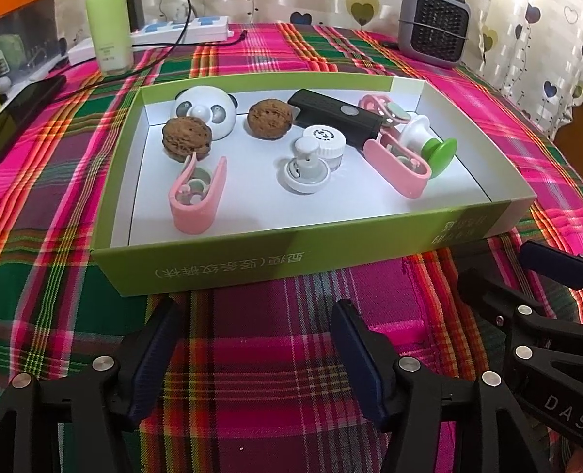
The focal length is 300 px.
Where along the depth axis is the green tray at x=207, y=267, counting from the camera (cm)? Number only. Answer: 11.1
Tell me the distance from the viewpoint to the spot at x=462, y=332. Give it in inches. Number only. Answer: 4.9
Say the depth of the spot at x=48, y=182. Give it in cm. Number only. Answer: 15.7
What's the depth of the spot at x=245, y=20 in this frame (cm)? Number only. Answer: 44.7
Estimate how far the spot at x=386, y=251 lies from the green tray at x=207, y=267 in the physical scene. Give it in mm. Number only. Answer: 82
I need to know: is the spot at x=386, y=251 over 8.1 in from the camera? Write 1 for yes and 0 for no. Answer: 0
